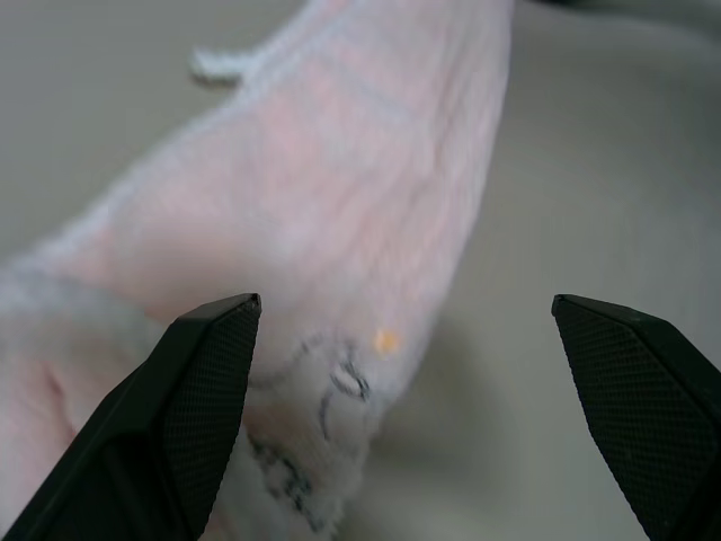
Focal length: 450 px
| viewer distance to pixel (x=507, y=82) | 9.8 inches |
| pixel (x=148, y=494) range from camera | 2.4 inches |
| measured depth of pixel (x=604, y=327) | 3.3 inches |
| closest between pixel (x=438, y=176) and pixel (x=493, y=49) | pixel (x=438, y=176) |
